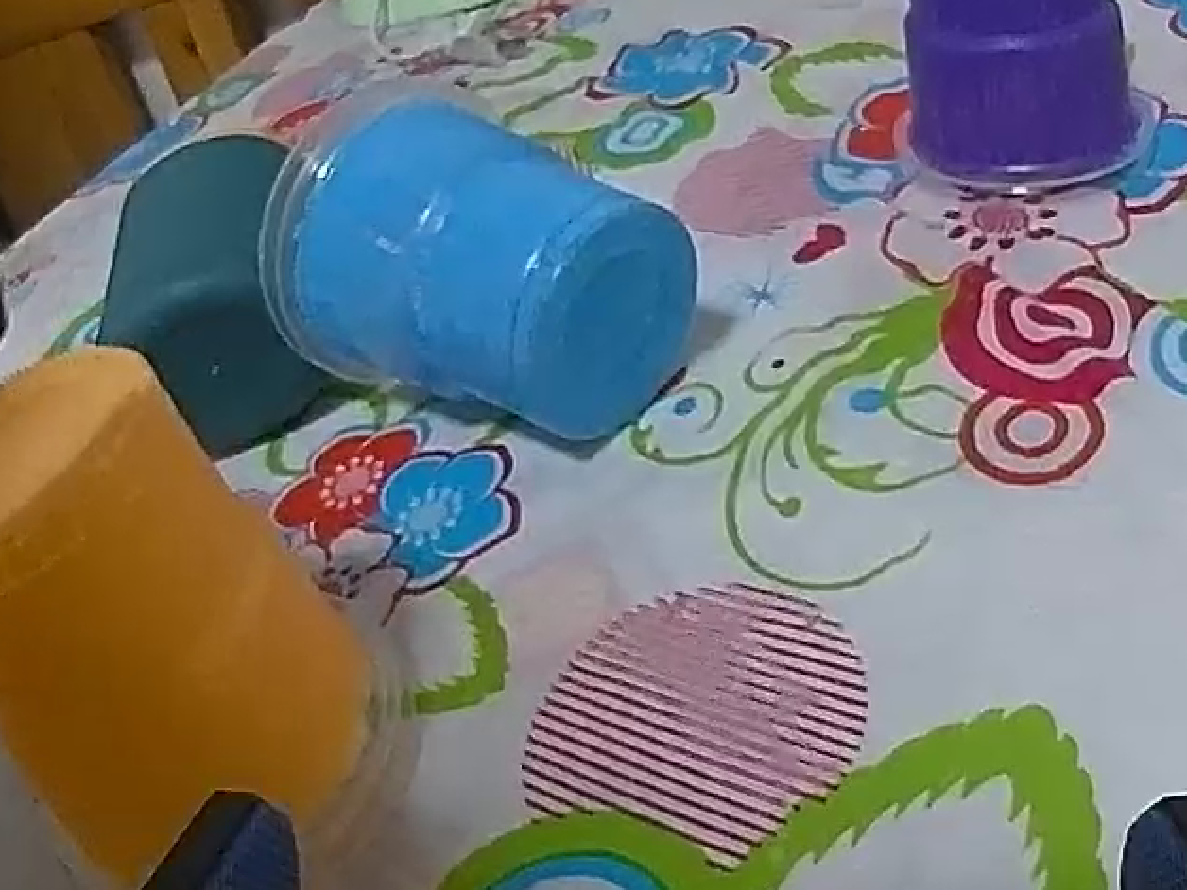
Which way must the blue cup at column 437, row 254 move to reach the purple cup at column 1015, row 33, left or right?
Answer: right
Given that the blue cup at column 437, row 254 won't move, must the orange cup at column 133, row 630 go left or right to reach it?
Answer: right
In terms of width, is the blue cup at column 437, row 254 smaller than 3.3 inches? Return a boolean.
Answer: True
If the orange cup at column 133, row 630 were slid to the blue cup at column 437, row 254, which way would it move in the image, down or up?
Answer: up
To reach the purple cup at column 1015, row 33, which is stationary, would the orange cup at column 133, row 630 move closer to the camera or farther from the camera?
Answer: farther
